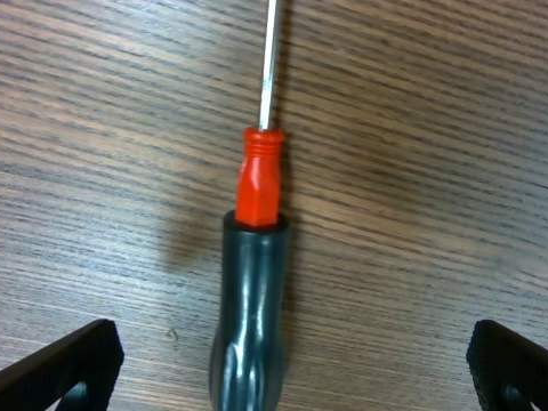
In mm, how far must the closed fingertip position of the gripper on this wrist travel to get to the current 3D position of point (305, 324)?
30

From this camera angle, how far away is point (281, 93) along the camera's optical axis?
0.098 metres

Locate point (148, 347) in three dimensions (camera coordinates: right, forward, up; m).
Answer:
(-0.043, 0.131, -0.049)

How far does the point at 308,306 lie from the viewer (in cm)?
12.1

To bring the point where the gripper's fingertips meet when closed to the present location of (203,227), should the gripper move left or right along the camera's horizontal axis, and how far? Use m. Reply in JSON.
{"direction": "left", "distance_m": 0.026}

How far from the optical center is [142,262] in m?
0.119

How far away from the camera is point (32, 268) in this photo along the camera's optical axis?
123 millimetres

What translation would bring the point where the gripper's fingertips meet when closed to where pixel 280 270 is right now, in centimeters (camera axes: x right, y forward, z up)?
(-0.4, 0.5, 1.7)

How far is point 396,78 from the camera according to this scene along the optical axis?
95 millimetres

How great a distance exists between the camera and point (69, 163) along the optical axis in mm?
109

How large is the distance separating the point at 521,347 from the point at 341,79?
0.074 m

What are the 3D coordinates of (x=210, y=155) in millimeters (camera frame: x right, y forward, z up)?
(-18, 106, 14)

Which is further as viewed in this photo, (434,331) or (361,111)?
(434,331)

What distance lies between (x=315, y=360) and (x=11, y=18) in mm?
133

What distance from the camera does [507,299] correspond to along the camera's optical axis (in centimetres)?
11.5

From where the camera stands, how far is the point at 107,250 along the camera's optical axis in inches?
4.66

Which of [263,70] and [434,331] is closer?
[263,70]

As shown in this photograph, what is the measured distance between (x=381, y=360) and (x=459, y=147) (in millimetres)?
76

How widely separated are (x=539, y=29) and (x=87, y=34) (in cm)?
11.4

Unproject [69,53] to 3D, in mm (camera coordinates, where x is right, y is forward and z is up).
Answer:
(-53, 99, 39)

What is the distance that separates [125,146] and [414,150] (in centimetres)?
8.1

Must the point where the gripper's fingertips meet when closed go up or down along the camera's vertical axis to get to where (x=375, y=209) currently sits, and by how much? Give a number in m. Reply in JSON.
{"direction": "up", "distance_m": 0.033}

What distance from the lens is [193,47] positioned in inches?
3.78

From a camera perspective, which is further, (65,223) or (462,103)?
(65,223)

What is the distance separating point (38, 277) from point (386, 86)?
122mm
